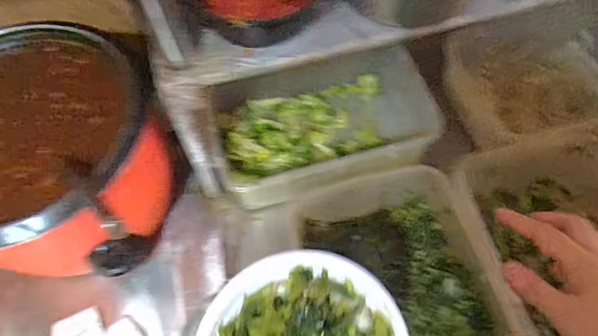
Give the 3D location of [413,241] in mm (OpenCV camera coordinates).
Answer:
(157, 101, 620)

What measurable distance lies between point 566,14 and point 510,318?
0.564m

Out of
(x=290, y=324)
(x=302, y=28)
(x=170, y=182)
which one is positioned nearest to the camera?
(x=290, y=324)

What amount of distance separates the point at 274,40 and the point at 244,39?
3.4 cm

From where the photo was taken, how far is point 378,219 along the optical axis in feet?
2.046

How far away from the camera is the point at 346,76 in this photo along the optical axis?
76.7 cm

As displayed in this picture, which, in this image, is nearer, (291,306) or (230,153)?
(291,306)

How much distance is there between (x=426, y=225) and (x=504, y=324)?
0.170 m

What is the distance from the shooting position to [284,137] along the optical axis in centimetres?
71.5

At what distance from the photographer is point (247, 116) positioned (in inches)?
28.62

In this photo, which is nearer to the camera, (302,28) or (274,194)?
(302,28)

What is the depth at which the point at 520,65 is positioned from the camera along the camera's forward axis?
2.761 ft

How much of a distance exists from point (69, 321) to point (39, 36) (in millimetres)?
365

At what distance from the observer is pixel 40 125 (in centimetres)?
51.5

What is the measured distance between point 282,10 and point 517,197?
1.458 ft

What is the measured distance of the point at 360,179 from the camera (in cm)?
62.0

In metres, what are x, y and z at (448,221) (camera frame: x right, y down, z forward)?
(0.190, 0.068, 0.575)

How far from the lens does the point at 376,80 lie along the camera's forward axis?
29.07 inches

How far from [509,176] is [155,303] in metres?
0.544

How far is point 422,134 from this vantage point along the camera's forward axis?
0.671 metres

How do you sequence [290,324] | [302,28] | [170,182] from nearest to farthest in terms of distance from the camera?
[290,324], [302,28], [170,182]

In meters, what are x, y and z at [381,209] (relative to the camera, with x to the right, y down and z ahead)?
(0.114, 0.057, 0.620)
